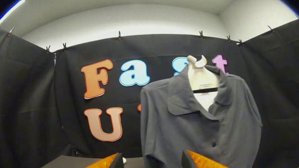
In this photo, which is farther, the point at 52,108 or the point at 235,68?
the point at 235,68

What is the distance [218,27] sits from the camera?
1.58 meters

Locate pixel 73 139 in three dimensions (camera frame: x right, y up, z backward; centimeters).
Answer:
(-77.3, -59.7, -95.1)

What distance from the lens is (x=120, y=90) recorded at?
1031 mm

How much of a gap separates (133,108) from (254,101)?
0.85m

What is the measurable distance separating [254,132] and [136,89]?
0.89 meters

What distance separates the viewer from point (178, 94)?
15.29 inches

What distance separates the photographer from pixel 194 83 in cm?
41.5

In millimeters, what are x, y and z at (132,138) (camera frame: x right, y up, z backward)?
(-143, -508, -930)

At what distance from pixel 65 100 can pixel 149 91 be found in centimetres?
103.6

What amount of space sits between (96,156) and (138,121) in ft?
2.08

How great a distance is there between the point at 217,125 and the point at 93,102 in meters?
0.98

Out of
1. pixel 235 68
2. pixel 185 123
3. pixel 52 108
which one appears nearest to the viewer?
pixel 185 123

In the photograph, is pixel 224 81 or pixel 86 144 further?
pixel 86 144

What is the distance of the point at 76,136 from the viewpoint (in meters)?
0.96

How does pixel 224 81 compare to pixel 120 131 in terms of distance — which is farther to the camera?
pixel 120 131

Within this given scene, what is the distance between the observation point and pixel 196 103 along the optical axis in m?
0.36

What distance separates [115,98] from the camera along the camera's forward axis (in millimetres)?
1012

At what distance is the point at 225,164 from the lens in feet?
0.96

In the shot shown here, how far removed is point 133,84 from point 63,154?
1.02 metres

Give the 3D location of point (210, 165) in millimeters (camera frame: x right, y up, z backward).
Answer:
(62, -89, -86)

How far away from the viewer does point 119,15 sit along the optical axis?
1448mm

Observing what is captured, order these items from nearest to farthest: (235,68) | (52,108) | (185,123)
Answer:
(185,123) < (52,108) < (235,68)
